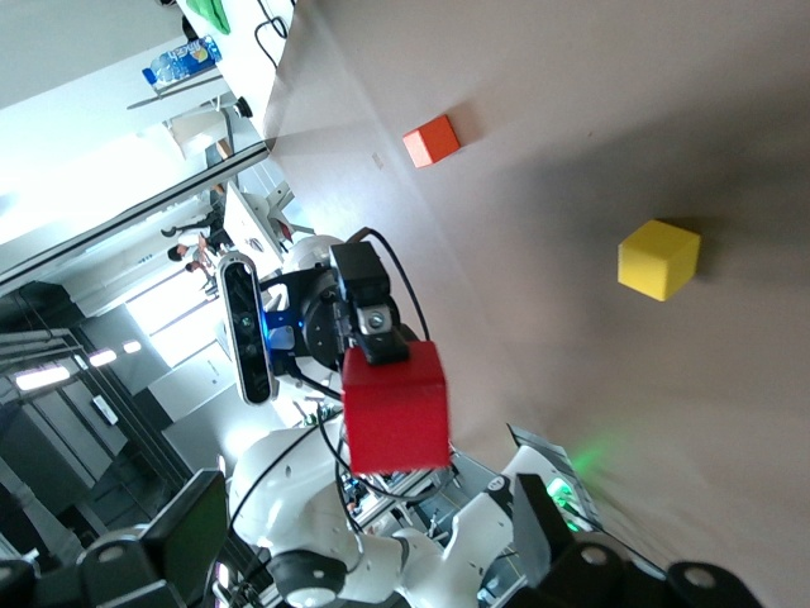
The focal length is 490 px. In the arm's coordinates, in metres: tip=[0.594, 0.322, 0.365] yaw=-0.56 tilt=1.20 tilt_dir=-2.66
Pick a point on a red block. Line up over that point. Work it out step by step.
Red block: pixel (395, 402)
Going straight down, the gripper lands: right of the image
Offset right in the image ≈ -0.061 m
Offset up in the image ≈ -0.151 m
Image right, in the arm's axes = (cos(yaw), sin(yaw)) = (cos(-0.56), sin(-0.56)) = (0.847, -0.531)
Image up, in the arm's axes = (-sin(yaw), cos(yaw)) = (0.531, 0.847)
Move = offset right × image right + offset up × image up = -0.061 × (0.847, -0.531) + (-0.151) × (0.531, 0.847) = (-0.132, -0.096) m
Target = tip + move = (0.594, 0.322) + (-0.132, -0.096) = (0.462, 0.226) m
Distance to move = √((-0.132)² + (-0.096)²) = 0.163 m
Lined up before the move (within 0.02 m)? 0.163 ≥ 0.02, so no
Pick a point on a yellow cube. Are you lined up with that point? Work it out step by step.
Yellow cube: pixel (660, 253)
Going straight down, the gripper lands: right of the image
Offset right in the image ≈ -0.029 m
Offset up in the image ≈ -0.170 m
Image right, in the arm's axes = (cos(yaw), sin(yaw)) = (cos(-0.56), sin(-0.56)) = (0.847, -0.531)
Image up, in the arm's axes = (-sin(yaw), cos(yaw)) = (0.531, 0.847)
Move = offset right × image right + offset up × image up = -0.029 × (0.847, -0.531) + (-0.170) × (0.531, 0.847) = (-0.115, -0.129) m
Target = tip + move = (0.594, 0.322) + (-0.115, -0.129) = (0.479, 0.193) m
Distance to move = √((-0.115)² + (-0.129)²) = 0.173 m
Lined up (within 0.02 m)? 0.173 ≥ 0.02, so no
